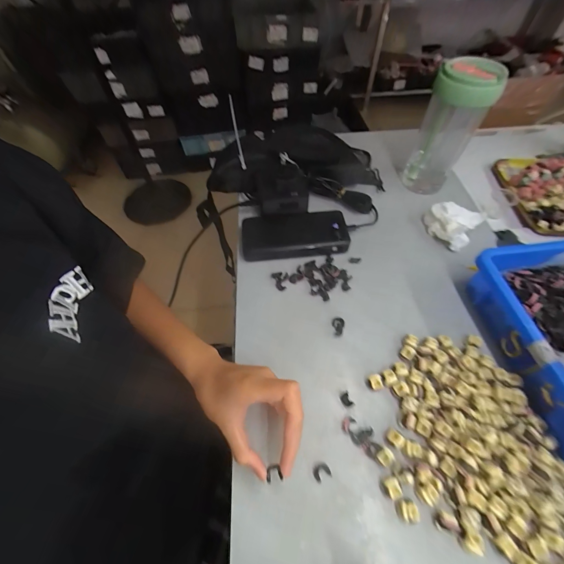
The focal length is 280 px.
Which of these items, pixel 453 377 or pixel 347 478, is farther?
pixel 453 377

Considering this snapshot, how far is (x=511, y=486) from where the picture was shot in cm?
23.4

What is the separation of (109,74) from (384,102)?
192.4cm

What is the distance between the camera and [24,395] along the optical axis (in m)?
0.47

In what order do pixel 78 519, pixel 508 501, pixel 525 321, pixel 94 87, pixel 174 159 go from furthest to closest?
1. pixel 174 159
2. pixel 94 87
3. pixel 78 519
4. pixel 525 321
5. pixel 508 501

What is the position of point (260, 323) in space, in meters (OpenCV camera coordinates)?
(-0.028, 0.054, 0.351)

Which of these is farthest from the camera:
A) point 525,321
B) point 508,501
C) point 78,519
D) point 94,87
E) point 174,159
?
point 174,159

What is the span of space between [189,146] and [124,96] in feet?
1.24

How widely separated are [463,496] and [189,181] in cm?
187.0

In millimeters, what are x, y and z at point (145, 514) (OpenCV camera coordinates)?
(-225, 383, 441)

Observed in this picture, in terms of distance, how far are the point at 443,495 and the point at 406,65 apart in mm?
2647

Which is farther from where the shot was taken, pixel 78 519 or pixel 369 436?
pixel 78 519

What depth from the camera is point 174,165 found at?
176.6 centimetres

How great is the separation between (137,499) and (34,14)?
6.527ft

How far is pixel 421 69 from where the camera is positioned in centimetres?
209.7

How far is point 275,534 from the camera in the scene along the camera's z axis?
0.786 ft

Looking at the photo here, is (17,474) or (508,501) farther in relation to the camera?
(17,474)

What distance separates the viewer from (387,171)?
1.728 feet

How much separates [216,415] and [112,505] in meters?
0.38

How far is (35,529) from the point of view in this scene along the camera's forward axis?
389mm

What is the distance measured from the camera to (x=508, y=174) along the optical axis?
1.721 ft

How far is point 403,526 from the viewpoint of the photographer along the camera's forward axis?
0.24m

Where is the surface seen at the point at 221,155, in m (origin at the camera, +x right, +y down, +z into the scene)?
(-0.103, -0.214, 0.476)
